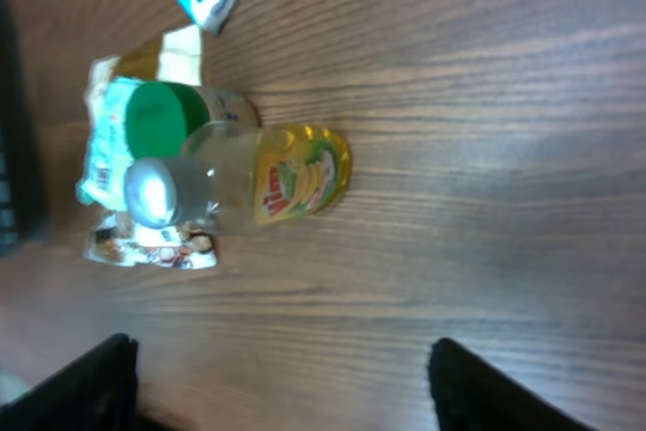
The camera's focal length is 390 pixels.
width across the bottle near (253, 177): 6 cm
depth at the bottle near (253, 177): 19 cm
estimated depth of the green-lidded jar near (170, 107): 26 cm
